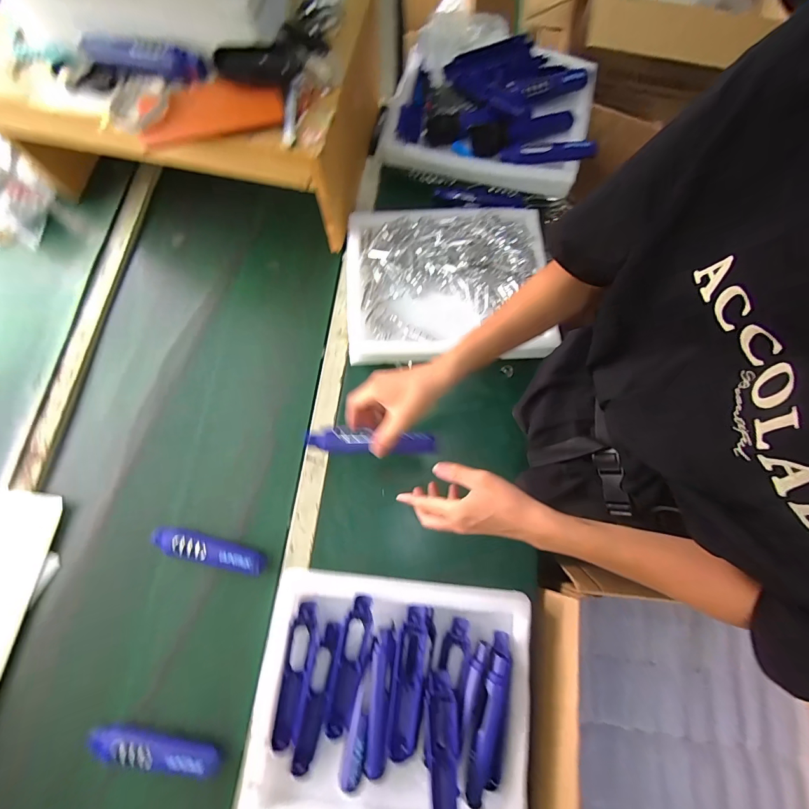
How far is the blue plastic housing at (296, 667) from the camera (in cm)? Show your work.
Opposite edges: (308, 601), (283, 751)
Physical span ≈ 20.6 cm
Span in pixels = √((308 - 283)² + (751 - 601)²) = 152 px
Focal length ≈ 370 px
Distance = focal length · physical span / span in pixels = 370 · 20.6 / 152 = 50.1 cm
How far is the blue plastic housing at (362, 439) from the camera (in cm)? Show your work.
Opposite edges: (306, 440), (436, 442)
Physical span ≈ 17.1 cm
Span in pixels = √((436 - 306)² + (442 - 440)²) = 130 px
Distance = focal length · physical span / span in pixels = 370 · 17.1 / 130 = 48.7 cm
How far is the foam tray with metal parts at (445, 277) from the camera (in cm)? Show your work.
Opposite edges: (344, 258), (546, 258)
Physical span ≈ 36.2 cm
Span in pixels = 546 - 344 = 202 px
Distance = focal length · physical span / span in pixels = 370 · 36.2 / 202 = 66.3 cm
